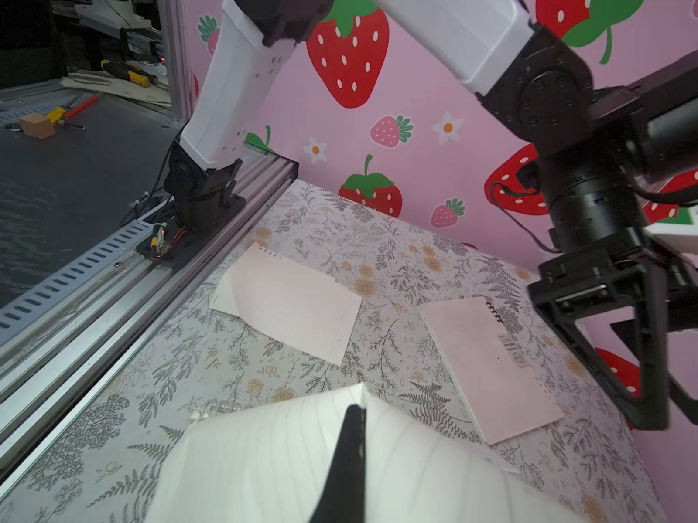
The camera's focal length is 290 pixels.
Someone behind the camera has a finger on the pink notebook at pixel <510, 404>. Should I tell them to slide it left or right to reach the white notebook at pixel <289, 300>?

left

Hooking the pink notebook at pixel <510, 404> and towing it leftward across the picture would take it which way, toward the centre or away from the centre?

toward the centre

